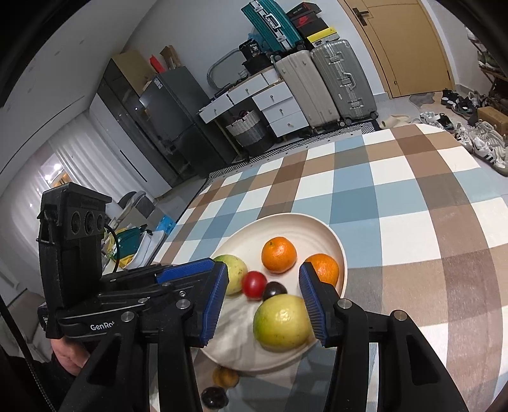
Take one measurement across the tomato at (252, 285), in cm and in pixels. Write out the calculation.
True size ≈ 3.1 cm
Opposite edges: (248, 298), (258, 271)
Size in the image = sqrt((258 - 248)^2 + (298 - 271)^2) = 29 px
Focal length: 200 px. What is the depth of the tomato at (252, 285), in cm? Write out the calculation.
Distance = focal length * true size / size in the image = 200 * 3.1 / 29 = 21.4 cm
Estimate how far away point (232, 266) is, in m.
0.213
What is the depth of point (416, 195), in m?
0.187
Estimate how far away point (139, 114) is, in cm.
203.1
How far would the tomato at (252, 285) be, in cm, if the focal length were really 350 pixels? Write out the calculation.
Distance = focal length * true size / size in the image = 350 * 3.1 / 29 = 37.4 cm
